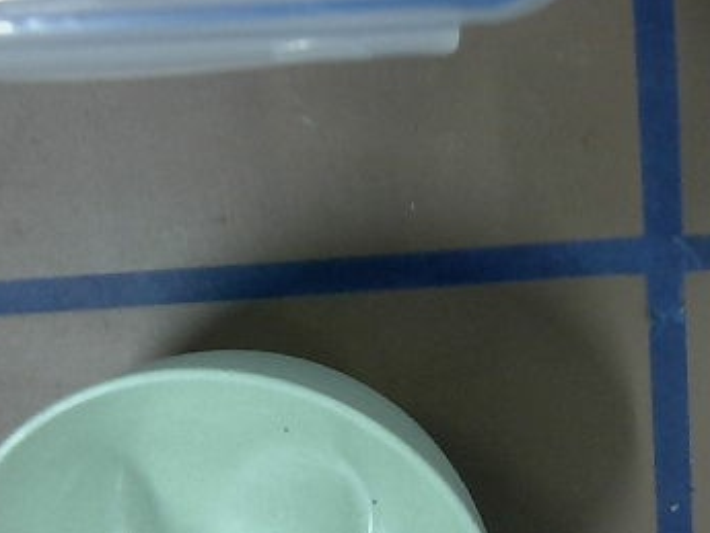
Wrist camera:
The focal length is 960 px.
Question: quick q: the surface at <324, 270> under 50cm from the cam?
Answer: Yes

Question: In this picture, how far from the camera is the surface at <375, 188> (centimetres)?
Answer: 25.0cm

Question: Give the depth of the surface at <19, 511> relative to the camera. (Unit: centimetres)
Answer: 24.7cm

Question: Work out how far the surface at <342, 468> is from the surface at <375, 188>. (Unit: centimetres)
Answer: 7.9cm

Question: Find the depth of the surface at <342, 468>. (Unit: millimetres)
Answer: 268mm

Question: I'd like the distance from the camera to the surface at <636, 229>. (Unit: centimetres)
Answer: 24.2cm

